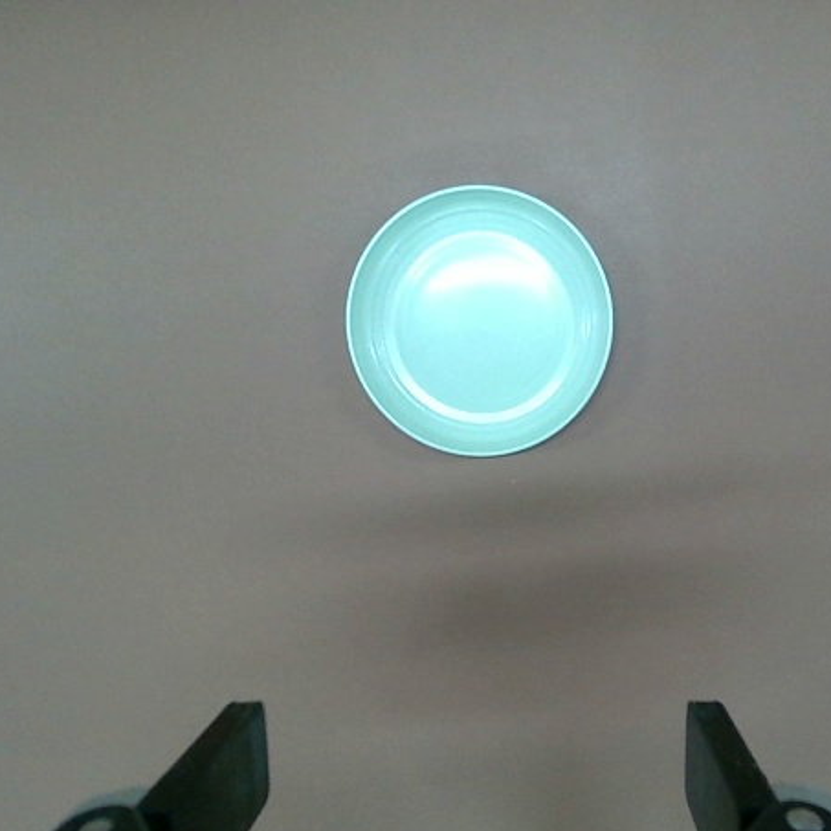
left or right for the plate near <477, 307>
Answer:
For the plate near <477, 307>, it's left.
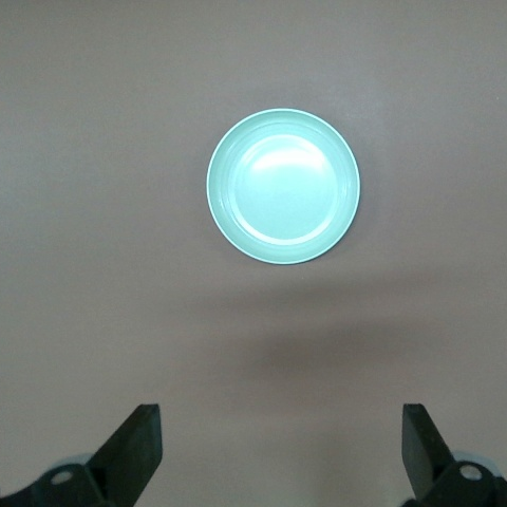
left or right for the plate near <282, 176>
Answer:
For the plate near <282, 176>, it's left.
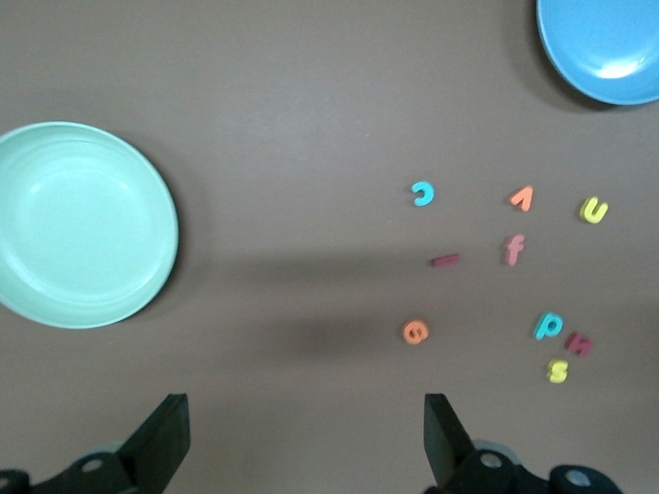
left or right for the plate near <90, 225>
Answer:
For the plate near <90, 225>, it's left.
